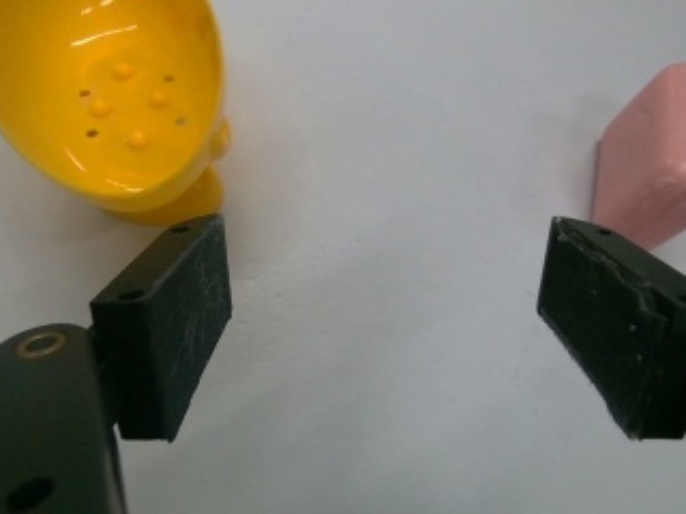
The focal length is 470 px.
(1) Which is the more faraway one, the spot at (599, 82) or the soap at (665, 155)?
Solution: I'd go with the spot at (599, 82).
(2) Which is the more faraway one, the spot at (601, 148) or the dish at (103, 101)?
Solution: I'd go with the spot at (601, 148).
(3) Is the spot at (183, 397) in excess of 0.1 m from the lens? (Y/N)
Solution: N
